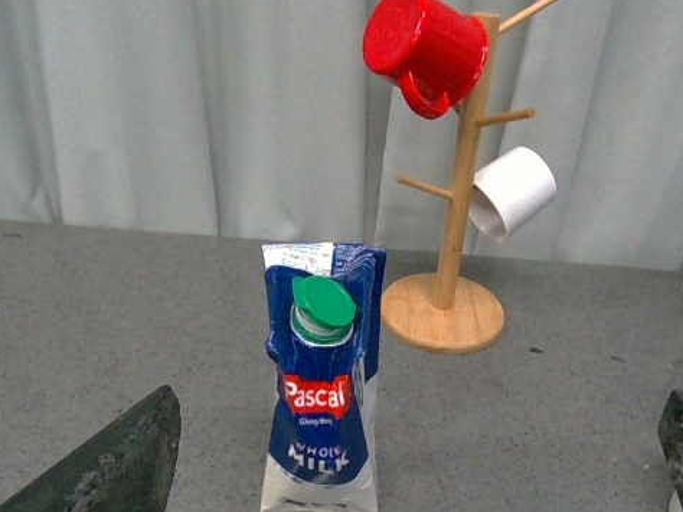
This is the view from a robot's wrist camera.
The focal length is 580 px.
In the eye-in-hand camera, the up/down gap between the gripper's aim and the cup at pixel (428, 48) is 0.8 inches up.
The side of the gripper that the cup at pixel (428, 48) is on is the right.
